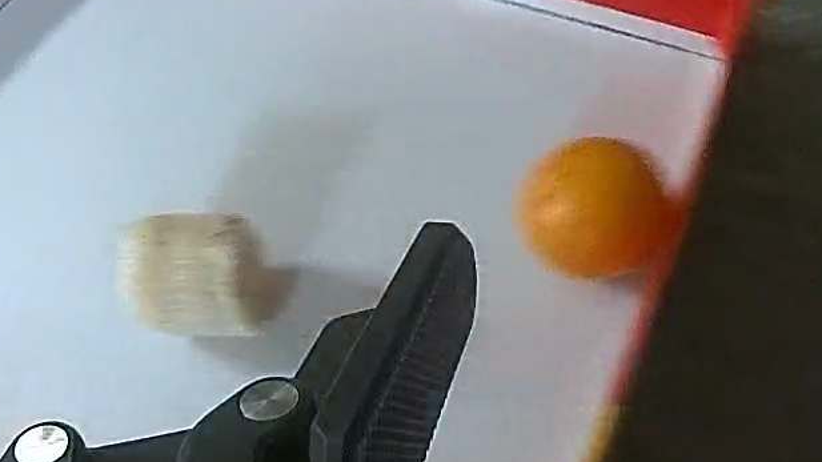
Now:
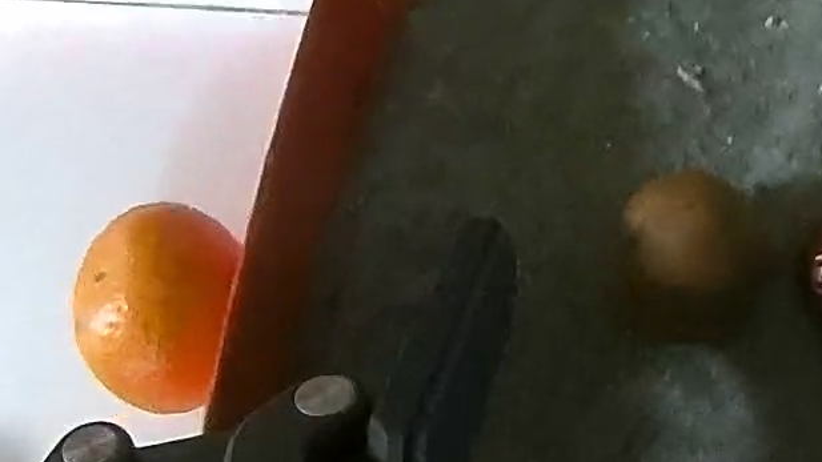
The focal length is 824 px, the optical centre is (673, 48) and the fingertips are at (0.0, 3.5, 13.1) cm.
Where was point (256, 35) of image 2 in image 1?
[653, 56]
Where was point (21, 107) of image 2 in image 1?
[422, 58]
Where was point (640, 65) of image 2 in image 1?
out of view
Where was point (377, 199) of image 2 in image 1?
[733, 178]
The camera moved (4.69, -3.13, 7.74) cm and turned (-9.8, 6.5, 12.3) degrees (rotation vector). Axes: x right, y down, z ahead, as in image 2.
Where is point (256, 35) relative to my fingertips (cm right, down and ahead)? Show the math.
In image 1: (653, 56)
Lens distortion: too large to triangulate
Estimated depth ≈ 15.7 cm
Right of the camera ≈ -8.7 cm
Down from the camera ≈ -0.3 cm
From the fingertips = (right, down, depth) − fingertips = (-8.7, -0.3, 15.7) − (0.0, 3.5, 13.1) = (-8.7, -3.8, 2.6) cm
Would closing now pinch that exact spot? no
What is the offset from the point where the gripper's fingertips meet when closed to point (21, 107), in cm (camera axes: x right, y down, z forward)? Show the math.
In image 1: (422, 58)
Lens distortion: too large to triangulate
Estimated depth ≈ 14.2 cm
Right of the camera ≈ -14.7 cm
Down from the camera ≈ 1.3 cm
From the fingertips = (right, down, depth) − fingertips = (-14.7, 1.3, 14.2) − (0.0, 3.5, 13.1) = (-14.7, -2.2, 1.1) cm
Would closing now pinch that exact spot? no
